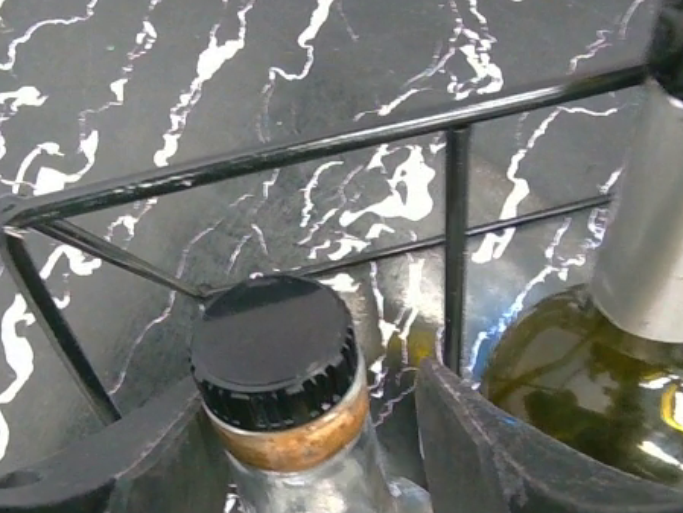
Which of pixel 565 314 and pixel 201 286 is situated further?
pixel 201 286

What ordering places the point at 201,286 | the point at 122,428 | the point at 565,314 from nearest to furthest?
the point at 122,428 < the point at 565,314 < the point at 201,286

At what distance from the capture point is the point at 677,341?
0.125 metres

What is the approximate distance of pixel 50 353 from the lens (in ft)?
0.973

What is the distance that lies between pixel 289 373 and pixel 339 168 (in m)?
0.231

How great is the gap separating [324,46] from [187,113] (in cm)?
8.2

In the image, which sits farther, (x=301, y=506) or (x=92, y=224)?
(x=92, y=224)

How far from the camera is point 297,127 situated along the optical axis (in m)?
0.322

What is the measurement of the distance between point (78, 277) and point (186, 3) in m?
0.156

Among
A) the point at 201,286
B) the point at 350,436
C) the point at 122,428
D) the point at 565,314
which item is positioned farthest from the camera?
the point at 201,286

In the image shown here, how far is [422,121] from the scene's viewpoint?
10.9cm

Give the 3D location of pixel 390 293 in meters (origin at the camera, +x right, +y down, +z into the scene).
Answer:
(0.026, 0.020, 0.315)

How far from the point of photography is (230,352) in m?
0.107

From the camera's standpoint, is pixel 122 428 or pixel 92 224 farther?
pixel 92 224

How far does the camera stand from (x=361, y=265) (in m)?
0.316

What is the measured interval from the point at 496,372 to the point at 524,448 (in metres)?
0.081

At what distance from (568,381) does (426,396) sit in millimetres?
37

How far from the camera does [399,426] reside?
30.6cm

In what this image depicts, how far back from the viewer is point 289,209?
1.038ft

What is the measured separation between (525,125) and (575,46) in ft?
0.182

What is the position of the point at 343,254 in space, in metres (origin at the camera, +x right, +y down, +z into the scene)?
(0.001, 0.000, 0.316)

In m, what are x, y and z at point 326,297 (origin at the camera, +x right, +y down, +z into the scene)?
(-0.003, 0.008, 0.114)

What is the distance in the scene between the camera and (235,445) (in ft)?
0.349
